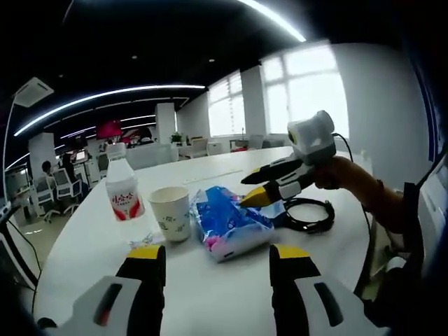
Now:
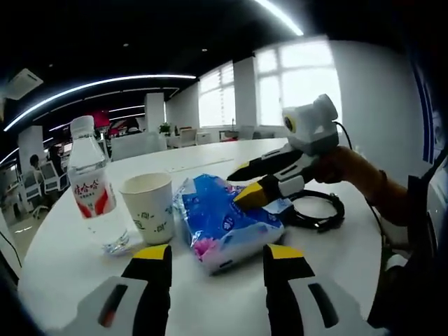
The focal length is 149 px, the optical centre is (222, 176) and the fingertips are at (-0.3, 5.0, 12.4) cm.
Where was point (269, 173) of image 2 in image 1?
[272, 179]
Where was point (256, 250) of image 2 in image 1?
[252, 245]
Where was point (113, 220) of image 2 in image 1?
[139, 223]
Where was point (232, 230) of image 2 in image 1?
[234, 228]
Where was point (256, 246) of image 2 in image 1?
[252, 241]
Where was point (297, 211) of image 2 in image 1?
[290, 216]
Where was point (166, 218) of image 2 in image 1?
[184, 221]
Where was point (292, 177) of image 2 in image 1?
[290, 183]
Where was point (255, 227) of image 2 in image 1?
[252, 227]
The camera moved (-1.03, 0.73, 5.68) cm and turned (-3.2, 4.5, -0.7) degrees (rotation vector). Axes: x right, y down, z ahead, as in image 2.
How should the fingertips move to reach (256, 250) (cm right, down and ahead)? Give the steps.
Match in image 1: (252, 245)
Lens distortion: large, but it has little effect on this depth
Without the rotation = (252, 245) rotated by (3.2, -4.5, 0.7) degrees = (239, 235)
Parallax in x = 239 - 256 = -17 px
Pixels from centre = 239 - 222 = 17 px
Depth = (focal length · move right - pixels from centre · move ahead) / parallax = (149 · (-1.03) - 17 · 5.68) / (-17) = (-153.47 - 96.56) / (-17) = -250.03 / (-17) = 14.7 cm
Right of the camera ≈ 3.8 cm
Down from the camera ≈ 8.2 cm
Offset = (right, down, depth) - fingertips = (3.8, 8.2, 14.7) - (-0.3, 5.0, 12.4) = (4.1, 3.2, 2.3) cm
If I closed now, would that point be between the fingertips? no
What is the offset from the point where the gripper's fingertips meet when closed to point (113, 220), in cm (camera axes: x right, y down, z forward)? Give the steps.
Match in image 1: (139, 223)
Lens distortion: too large to triangulate
Depth by eye ≈ 13.8 cm
Right of the camera ≈ -13.2 cm
Down from the camera ≈ 5.4 cm
Offset = (right, down, depth) - fingertips = (-13.2, 5.4, 13.8) - (-0.3, 5.0, 12.4) = (-12.9, 0.4, 1.4) cm
If I closed now, would that point be between the fingertips? no
